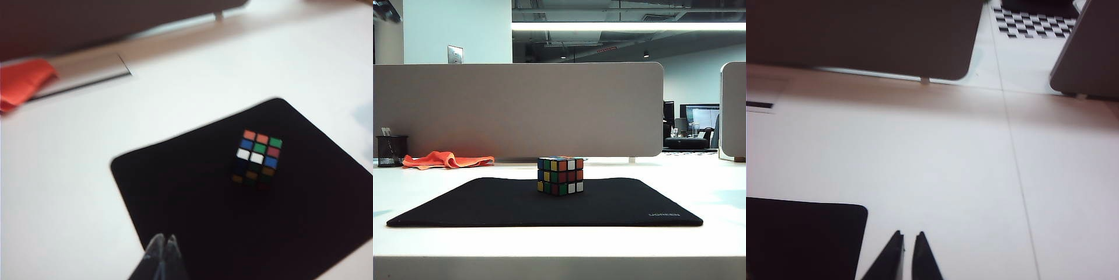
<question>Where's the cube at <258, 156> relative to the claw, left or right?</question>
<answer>Right.</answer>
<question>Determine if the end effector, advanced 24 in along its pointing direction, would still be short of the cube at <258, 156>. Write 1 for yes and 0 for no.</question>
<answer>0</answer>
